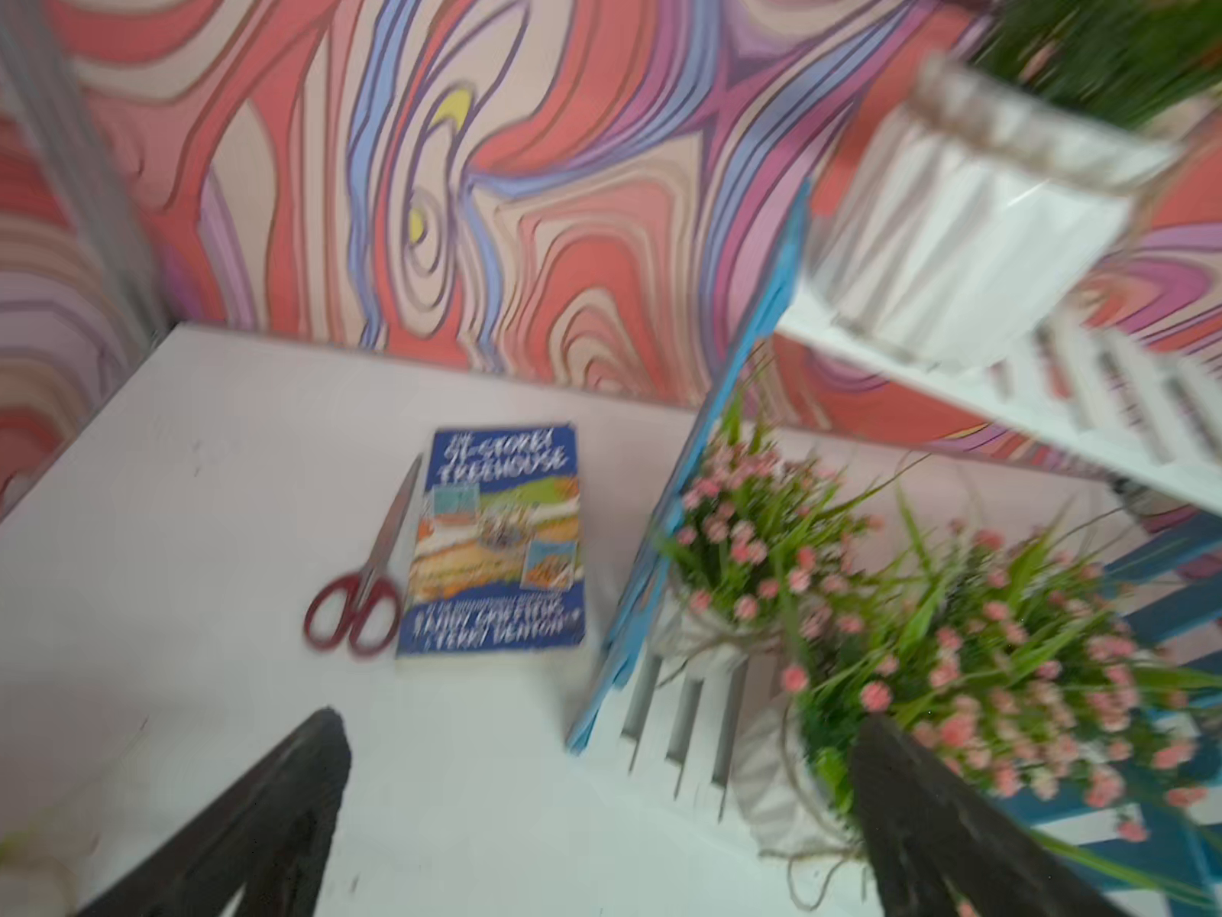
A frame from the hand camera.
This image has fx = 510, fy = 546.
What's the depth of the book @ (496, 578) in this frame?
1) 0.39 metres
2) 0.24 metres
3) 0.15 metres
1) 0.39 metres
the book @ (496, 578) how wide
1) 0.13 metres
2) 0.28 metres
1) 0.13 metres
